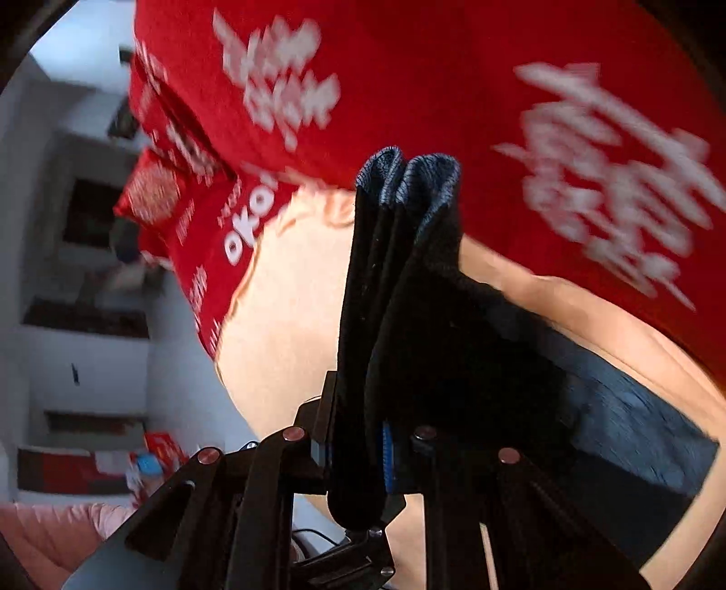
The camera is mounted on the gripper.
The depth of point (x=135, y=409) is 2715 mm.
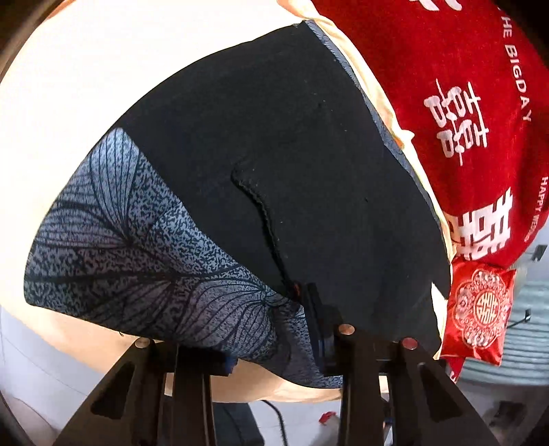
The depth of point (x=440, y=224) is 441 mm.
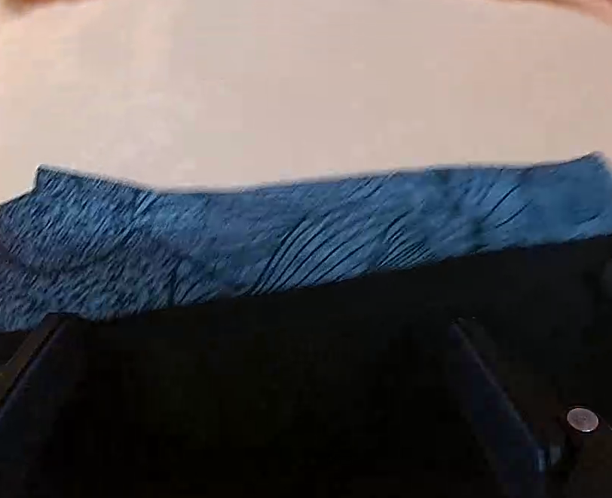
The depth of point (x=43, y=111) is 183 mm.
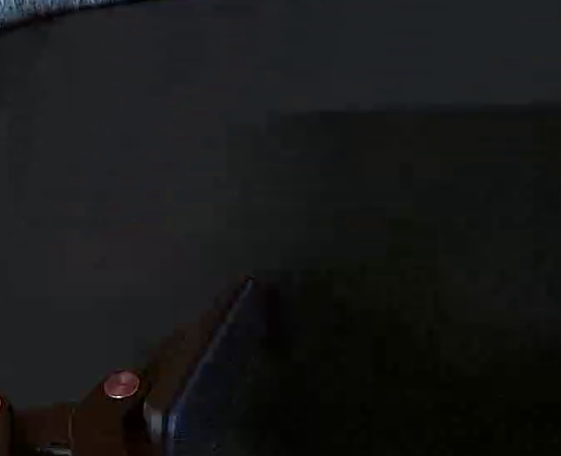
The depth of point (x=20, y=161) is 160 mm.
